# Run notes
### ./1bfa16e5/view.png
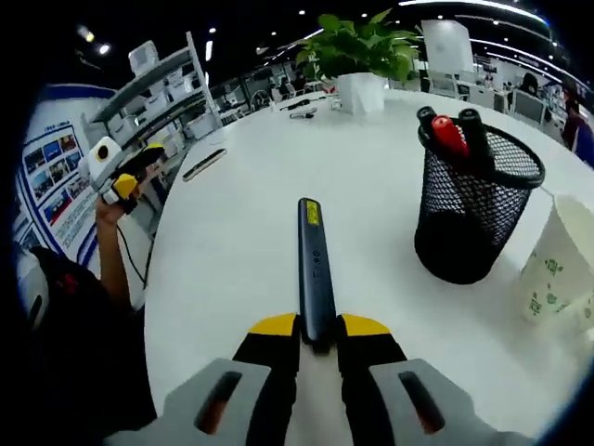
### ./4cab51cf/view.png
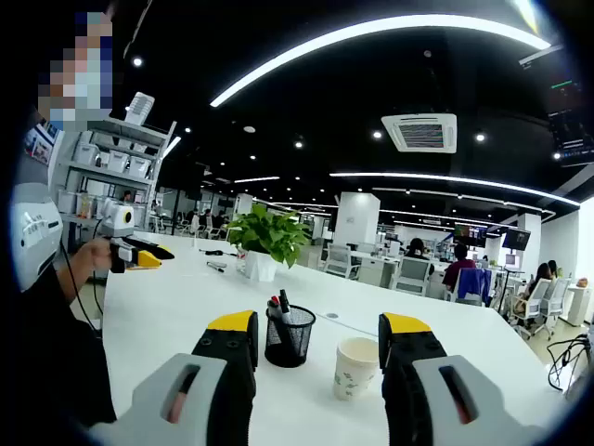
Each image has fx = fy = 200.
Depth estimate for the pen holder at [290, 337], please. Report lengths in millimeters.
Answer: Its depth is about 287 mm.
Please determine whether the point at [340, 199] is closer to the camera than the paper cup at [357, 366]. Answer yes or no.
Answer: No.
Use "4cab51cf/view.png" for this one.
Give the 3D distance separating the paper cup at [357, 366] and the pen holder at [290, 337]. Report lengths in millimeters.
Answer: About 127 mm.
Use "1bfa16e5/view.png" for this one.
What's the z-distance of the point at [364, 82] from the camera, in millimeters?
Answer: Close to 420 mm.
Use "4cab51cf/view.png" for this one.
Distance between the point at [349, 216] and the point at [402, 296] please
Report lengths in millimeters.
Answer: About 4622 mm, straight-line.
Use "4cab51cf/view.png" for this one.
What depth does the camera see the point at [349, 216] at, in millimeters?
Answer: Looks like 5422 mm.
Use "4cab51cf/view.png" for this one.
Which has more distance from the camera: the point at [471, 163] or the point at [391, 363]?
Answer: The point at [471, 163] is more distant.
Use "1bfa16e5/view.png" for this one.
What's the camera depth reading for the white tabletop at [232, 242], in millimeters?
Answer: Around 226 mm.
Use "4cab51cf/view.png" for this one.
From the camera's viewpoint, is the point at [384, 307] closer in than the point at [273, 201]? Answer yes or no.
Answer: Yes.
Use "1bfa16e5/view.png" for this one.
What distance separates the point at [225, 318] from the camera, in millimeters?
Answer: I'd say 152 mm.
